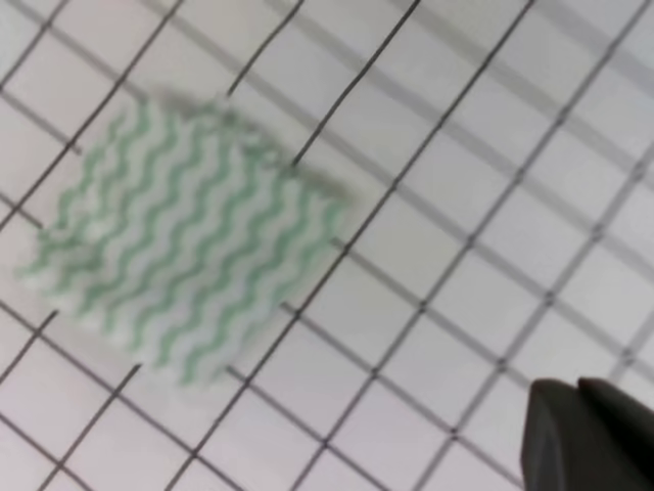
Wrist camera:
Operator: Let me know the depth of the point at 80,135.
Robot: about 31.7 centimeters
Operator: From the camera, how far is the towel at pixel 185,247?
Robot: about 29.9 centimeters
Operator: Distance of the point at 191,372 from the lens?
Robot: about 29.8 centimeters
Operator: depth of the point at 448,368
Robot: about 31.4 centimeters
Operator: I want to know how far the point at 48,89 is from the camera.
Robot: about 32.0 centimeters
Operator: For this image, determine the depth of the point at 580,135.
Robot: about 33.9 centimeters
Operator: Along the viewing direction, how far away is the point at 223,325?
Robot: about 30.0 centimeters
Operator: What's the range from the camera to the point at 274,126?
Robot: about 32.5 centimeters
